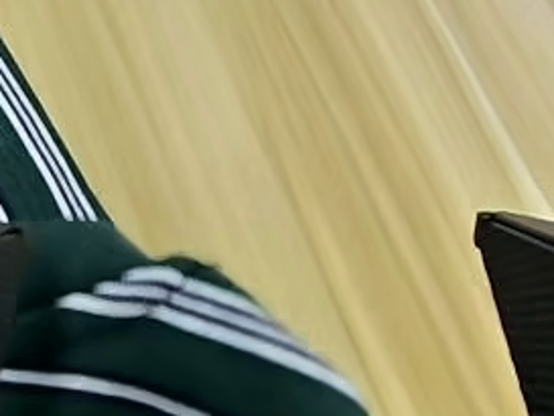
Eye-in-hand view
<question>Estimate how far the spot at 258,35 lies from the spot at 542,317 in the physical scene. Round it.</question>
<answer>7in.</answer>
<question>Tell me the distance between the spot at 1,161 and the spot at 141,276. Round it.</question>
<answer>2in.</answer>
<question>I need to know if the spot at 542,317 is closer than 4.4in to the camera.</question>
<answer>Yes.</answer>
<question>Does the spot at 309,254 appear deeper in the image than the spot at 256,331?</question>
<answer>Yes.</answer>
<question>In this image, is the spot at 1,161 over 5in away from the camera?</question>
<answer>Yes.</answer>
